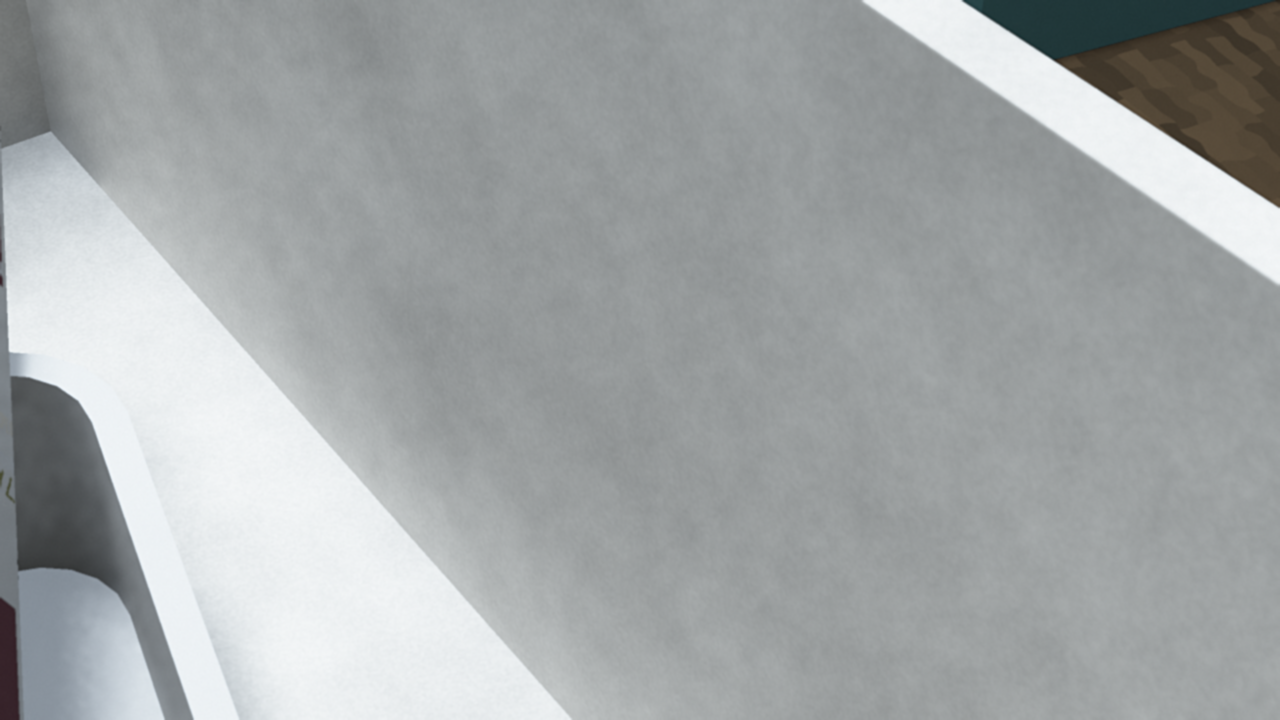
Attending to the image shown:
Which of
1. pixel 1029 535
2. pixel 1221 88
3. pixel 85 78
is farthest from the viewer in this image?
pixel 1221 88

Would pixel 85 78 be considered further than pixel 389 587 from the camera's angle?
Yes

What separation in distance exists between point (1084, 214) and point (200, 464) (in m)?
0.238

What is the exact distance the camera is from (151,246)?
1.483 ft

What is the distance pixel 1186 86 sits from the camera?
64.78 inches

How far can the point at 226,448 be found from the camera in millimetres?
407

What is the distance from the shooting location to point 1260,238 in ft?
0.626

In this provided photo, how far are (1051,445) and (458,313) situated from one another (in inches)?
5.27

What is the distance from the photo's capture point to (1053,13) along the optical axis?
5.347 ft

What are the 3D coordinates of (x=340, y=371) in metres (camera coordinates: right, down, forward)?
(-0.054, 0.002, 0.387)

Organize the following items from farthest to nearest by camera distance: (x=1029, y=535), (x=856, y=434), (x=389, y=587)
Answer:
(x=389, y=587), (x=856, y=434), (x=1029, y=535)

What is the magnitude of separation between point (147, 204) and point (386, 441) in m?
0.097

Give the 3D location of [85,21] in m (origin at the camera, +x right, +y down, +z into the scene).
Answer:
(-0.112, -0.069, 0.431)

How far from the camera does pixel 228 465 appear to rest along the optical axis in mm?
403

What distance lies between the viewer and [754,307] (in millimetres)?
260

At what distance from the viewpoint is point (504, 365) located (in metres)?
0.327

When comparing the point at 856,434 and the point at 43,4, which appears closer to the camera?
the point at 856,434

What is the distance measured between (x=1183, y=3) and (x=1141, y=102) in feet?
0.381

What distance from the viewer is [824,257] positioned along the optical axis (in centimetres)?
24.3

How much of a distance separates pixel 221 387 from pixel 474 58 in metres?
0.145

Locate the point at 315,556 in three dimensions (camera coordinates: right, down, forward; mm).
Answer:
(-59, 36, 386)

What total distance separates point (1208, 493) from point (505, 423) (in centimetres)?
15.1

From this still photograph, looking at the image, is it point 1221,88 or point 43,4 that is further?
point 1221,88
